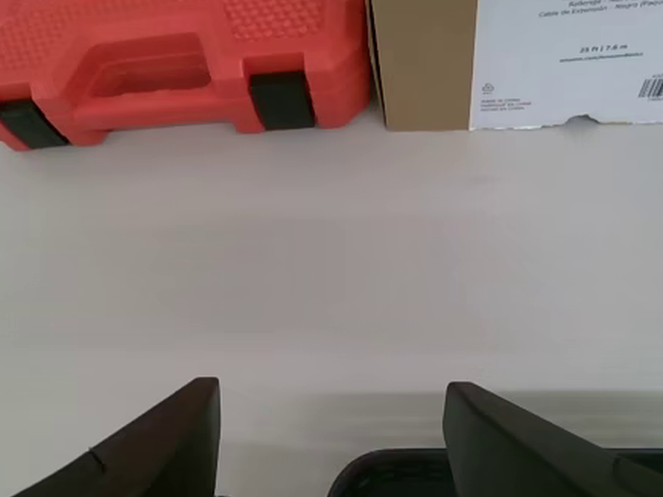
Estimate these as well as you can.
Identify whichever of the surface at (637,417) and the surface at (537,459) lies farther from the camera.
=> the surface at (637,417)
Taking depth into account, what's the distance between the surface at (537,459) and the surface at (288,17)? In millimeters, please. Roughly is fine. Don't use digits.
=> three hundred eleven millimetres
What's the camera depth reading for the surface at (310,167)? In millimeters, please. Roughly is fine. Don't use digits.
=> three hundred seventy-three millimetres
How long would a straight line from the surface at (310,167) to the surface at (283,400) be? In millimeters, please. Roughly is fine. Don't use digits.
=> one hundred forty-six millimetres
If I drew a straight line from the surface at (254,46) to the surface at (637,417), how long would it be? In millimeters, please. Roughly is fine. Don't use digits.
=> two hundred seventy-three millimetres
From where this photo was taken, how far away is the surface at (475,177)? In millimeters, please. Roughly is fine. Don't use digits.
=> three hundred fifty-two millimetres
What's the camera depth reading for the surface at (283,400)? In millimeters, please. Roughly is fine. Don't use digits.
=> three hundred eleven millimetres
